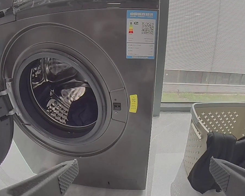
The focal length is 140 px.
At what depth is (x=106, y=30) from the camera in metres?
0.303

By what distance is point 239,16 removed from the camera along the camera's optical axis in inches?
32.10

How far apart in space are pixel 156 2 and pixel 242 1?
117.4cm

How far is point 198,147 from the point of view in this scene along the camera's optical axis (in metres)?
0.526

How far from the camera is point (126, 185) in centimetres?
57.8

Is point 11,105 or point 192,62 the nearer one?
point 11,105

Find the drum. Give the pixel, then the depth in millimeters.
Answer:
(78, 110), 605 millimeters

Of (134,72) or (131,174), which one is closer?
(134,72)

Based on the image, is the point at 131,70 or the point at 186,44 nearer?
the point at 131,70

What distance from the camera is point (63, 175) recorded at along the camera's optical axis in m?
0.086

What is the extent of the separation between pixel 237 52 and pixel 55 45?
1.348m

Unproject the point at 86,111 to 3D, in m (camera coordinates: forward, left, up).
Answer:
(0.593, 0.150, -0.057)

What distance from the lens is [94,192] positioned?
60.5cm

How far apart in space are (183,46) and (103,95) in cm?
89.7

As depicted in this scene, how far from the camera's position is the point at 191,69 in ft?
3.550

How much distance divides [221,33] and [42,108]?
1.308 m

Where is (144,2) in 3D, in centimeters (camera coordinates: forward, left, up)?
(26.3, -4.2, 20.5)

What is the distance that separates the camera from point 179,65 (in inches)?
42.33
